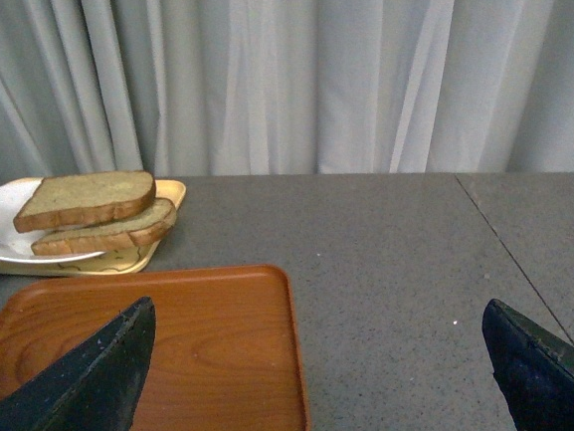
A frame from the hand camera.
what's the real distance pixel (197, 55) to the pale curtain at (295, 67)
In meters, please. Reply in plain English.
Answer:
A string stretched from pixel (197, 55) to the pale curtain at (295, 67) would measure 0.149 m.
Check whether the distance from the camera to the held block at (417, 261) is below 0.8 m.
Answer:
I can't see the held block here.
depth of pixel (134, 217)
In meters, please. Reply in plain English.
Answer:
The camera is separated from pixel (134, 217) by 0.461 m.
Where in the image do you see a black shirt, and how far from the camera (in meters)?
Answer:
I can't answer that: there isn't a black shirt in the photo.
